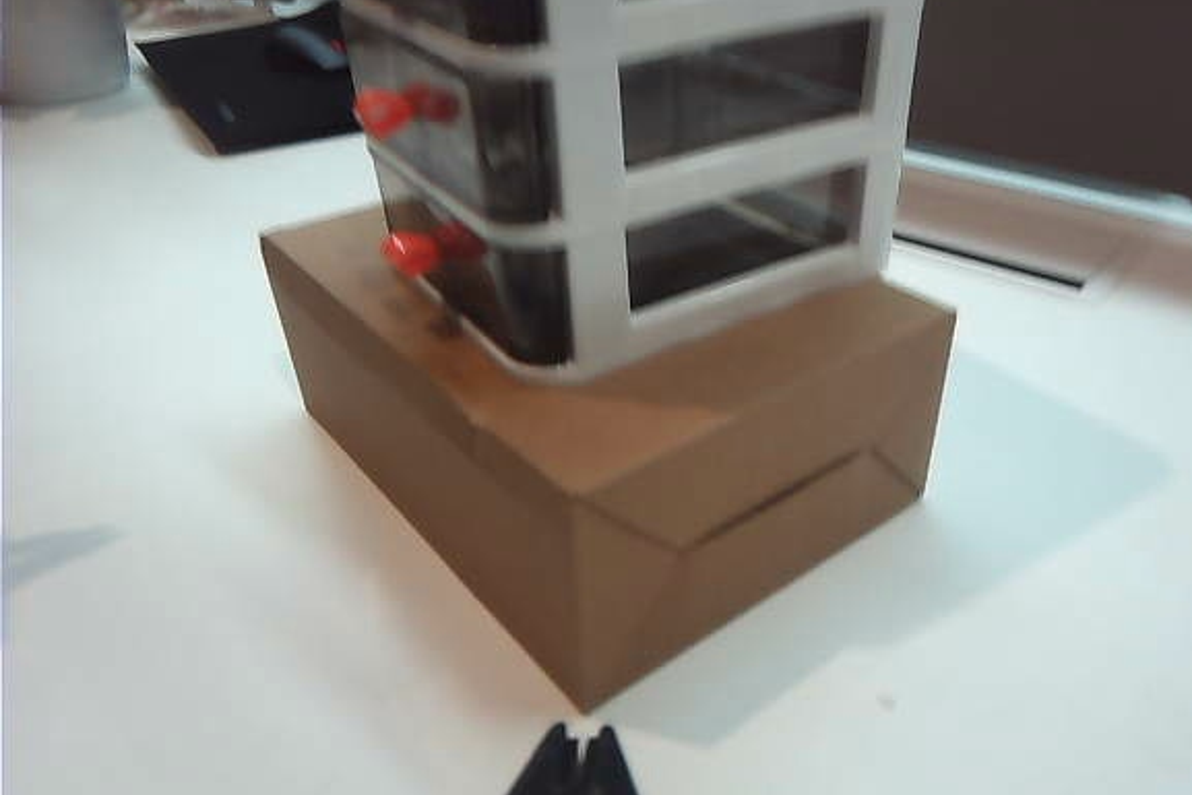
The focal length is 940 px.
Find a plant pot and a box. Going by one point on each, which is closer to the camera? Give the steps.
Plant pot: at (63, 19), depth ~ 83.6 cm
Box: at (616, 511), depth ~ 26.9 cm
Comparison: 26.9 < 83.6
Closer to the camera: box
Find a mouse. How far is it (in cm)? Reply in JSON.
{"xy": [296, 46], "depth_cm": 87.8}
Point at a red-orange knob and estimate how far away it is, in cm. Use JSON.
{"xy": [383, 112], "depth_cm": 29.3}
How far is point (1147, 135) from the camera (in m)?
0.604
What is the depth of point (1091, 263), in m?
0.576
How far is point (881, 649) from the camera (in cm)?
32.3
